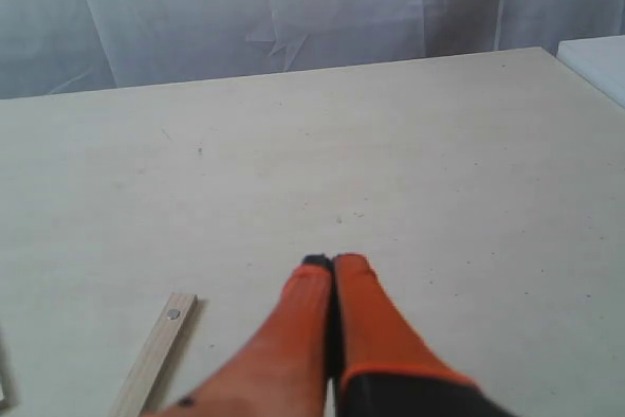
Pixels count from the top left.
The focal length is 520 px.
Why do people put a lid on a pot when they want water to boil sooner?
It keeps the heat in.
How far apart are the jaw tips and the holed stick at (x=153, y=358)?
241 mm.
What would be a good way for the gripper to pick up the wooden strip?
Pinch it across its narrow width, near the middle.
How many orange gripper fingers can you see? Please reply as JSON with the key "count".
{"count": 2}
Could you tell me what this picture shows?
Orange and black gripper fingers reach over a mostly bare, pale tabletop with a light wooden strip at the lower left and a greyish sheet behind the table.
